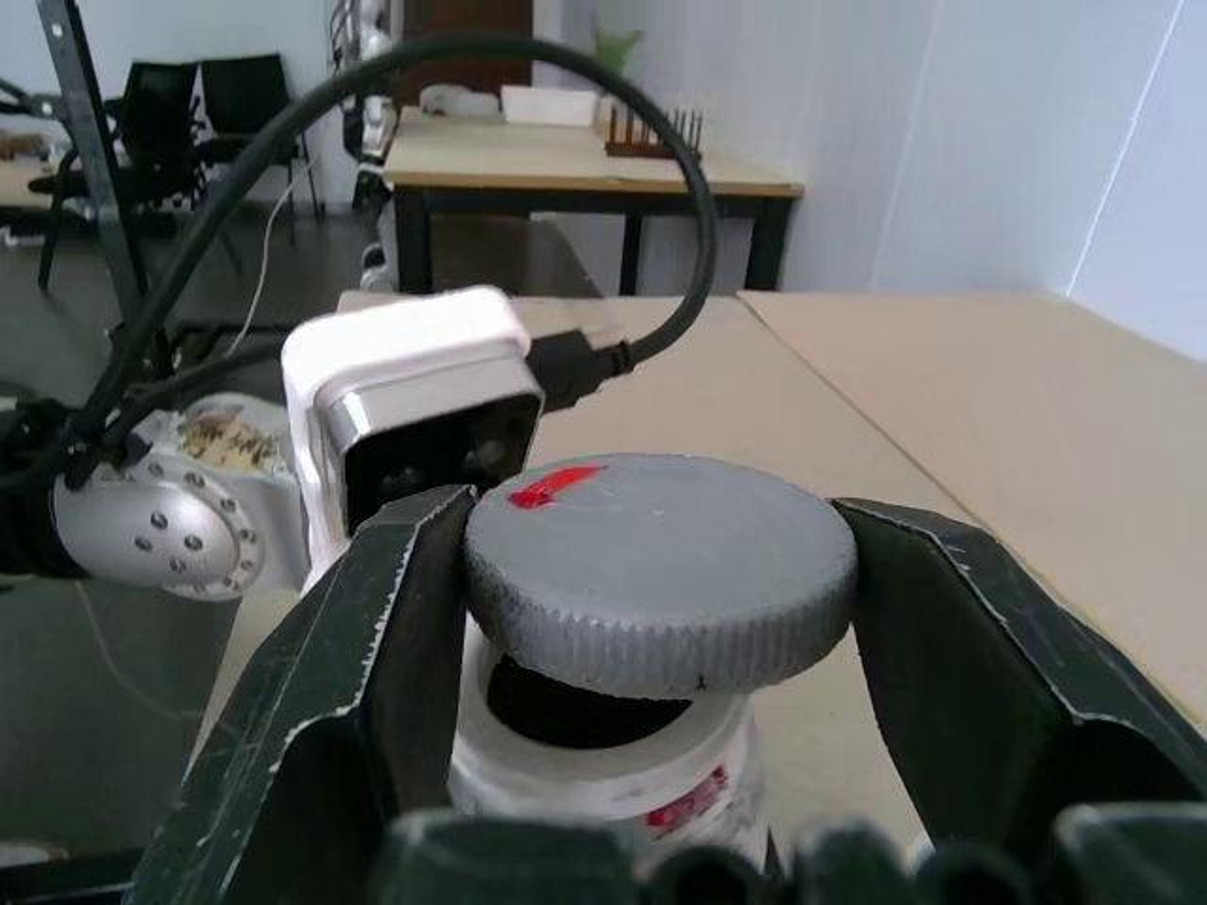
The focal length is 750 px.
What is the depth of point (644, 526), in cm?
9.5
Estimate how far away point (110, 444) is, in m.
0.178
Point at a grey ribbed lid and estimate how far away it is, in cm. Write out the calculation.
Pixel: (634, 575)
Edge pixels: (470, 575), (855, 575)
Span in the image = 855 − 470 = 385 px
True span ≈ 4.4 cm
Distance = focal length × true span ÷ span in the image = 750 × 4.4 ÷ 385 = 8.6 cm
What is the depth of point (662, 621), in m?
0.074
